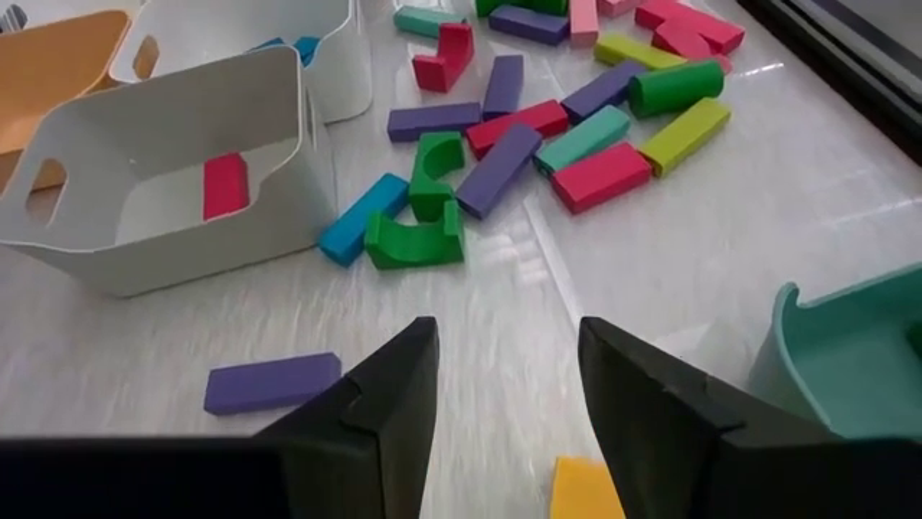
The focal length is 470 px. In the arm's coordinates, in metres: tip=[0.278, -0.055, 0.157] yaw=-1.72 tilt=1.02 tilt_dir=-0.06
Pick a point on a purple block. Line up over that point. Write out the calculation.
Purple block: at (271, 385)
Going straight down, the gripper lands at: (525, 488)
Offset right in the image ≈ -0.139 m
Offset up in the image ≈ 0.054 m
Image right, in the arm's axes = (cos(yaw), sin(yaw)) = (cos(-1.72), sin(-1.72)) = (-0.149, -0.989)
Image up, in the arm's axes = (-sin(yaw), cos(yaw)) = (0.989, -0.149)
Move = offset right · image right + offset up · image up = -0.139 · (-0.149, -0.989) + 0.054 · (0.989, -0.149) = (0.074, 0.129) m
New position = tip + move = (0.278, -0.055) + (0.074, 0.129) = (0.352, 0.074) m
Distance to move = √(0.074² + 0.129²) = 0.149 m
Already lined up (within 0.02 m)? 0.149 ≥ 0.02, so no
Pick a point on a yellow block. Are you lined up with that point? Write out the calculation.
Yellow block: at (587, 488)
Going straight down, the gripper lands at: (525, 488)
Offset right in the image ≈ 0.029 m
Offset up in the image ≈ -0.004 m
Image right, in the arm's axes = (cos(yaw), sin(yaw)) = (cos(-1.72), sin(-1.72)) = (-0.149, -0.989)
Image up, in the arm's axes = (-sin(yaw), cos(yaw)) = (0.989, -0.149)
Move = offset right · image right + offset up · image up = 0.029 · (-0.149, -0.989) + (-0.004) · (0.989, -0.149) = (-0.008, -0.028) m
New position = tip + move = (0.278, -0.055) + (-0.008, -0.028) = (0.270, -0.083) m
Distance to move = √((-0.008)² + (-0.028)²) = 0.029 m
Lined up (within 0.02 m)? 0.029 ≥ 0.02, so no
